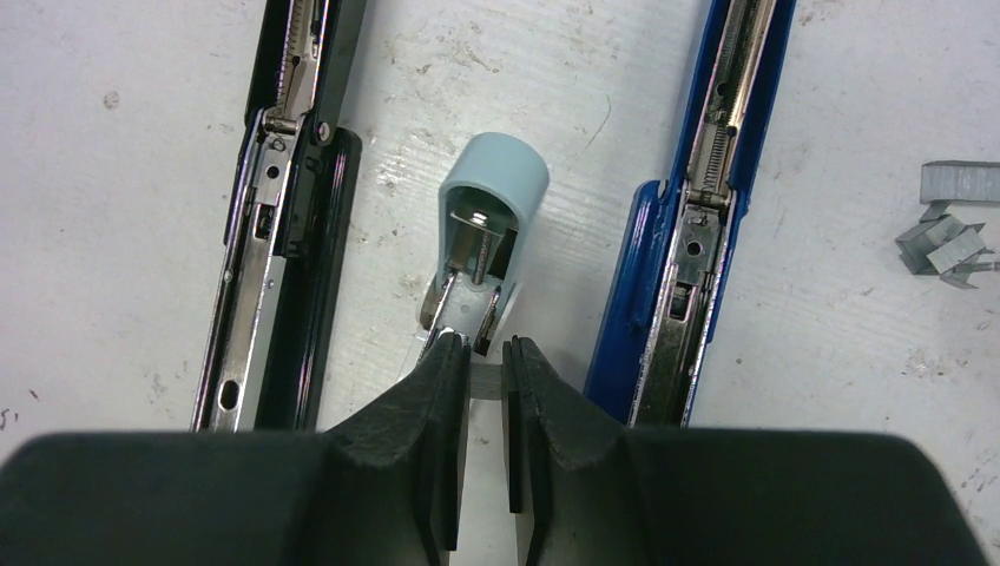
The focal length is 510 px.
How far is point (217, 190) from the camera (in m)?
0.189
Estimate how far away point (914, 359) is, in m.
0.166
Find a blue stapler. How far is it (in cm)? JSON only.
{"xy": [689, 209], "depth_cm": 14.8}
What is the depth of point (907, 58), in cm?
16.5
